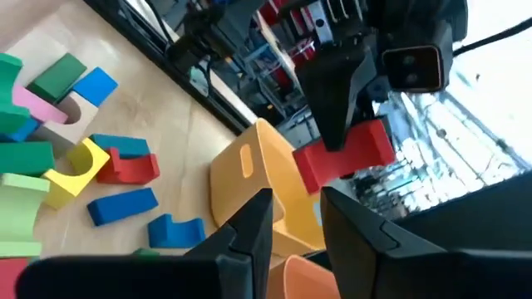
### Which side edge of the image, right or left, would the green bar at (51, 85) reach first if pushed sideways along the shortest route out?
Left

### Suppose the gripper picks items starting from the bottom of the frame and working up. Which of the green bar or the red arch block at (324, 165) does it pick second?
The green bar

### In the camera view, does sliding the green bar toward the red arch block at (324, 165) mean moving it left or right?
Right

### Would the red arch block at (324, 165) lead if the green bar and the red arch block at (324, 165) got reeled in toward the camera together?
Yes

